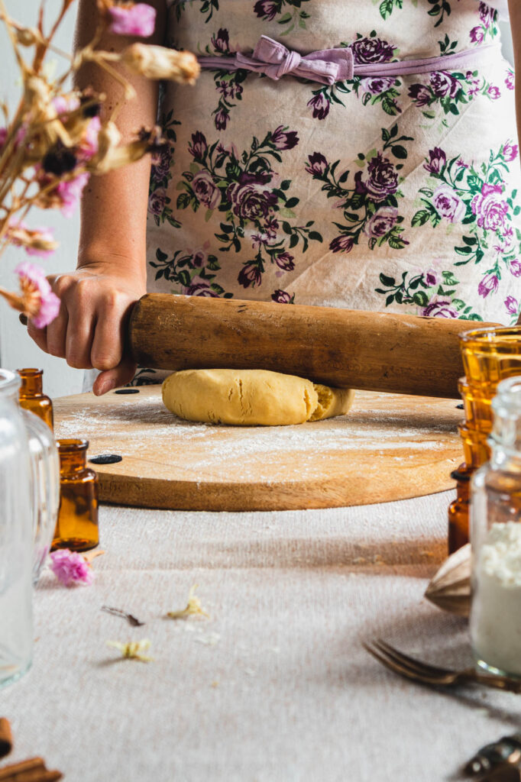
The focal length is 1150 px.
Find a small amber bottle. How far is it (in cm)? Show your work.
Pixel: (76, 499)
Endpoints: (74, 440), (78, 550)
Span in pixels = sqrt((78 - 74)^2 + (550 - 440)^2) = 110 px
True span: about 7.2 cm
Depth = focal length * true span / span in pixels = 1150 * 7.2 / 110 = 75.3 cm
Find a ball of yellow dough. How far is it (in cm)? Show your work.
Pixel: (250, 397)
Endpoints: (163, 392), (352, 402)
Span in pixels = sqrt((352 - 163)^2 + (402 - 392)^2) = 189 px
True span: about 16.7 cm
Depth = focal length * true span / span in pixels = 1150 * 16.7 / 189 = 101.6 cm
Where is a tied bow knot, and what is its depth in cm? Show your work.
Pixel: (298, 63)
Endpoints: (235, 56), (353, 68)
Span in pixels = sqrt((353 - 235)^2 + (68 - 56)^2) = 119 px
True span: about 11.6 cm
Depth = focal length * true span / span in pixels = 1150 * 11.6 / 119 = 112.1 cm
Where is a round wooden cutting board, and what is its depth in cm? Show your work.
Pixel: (266, 454)
Endpoints: (57, 435), (461, 457)
Span in pixels = sqrt((461 - 57)^2 + (457 - 435)^2) = 405 px
True span: about 31.8 cm
Depth = focal length * true span / span in pixels = 1150 * 31.8 / 405 = 90.3 cm
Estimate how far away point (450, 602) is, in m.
0.644
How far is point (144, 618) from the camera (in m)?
0.667
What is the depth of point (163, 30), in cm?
120.7
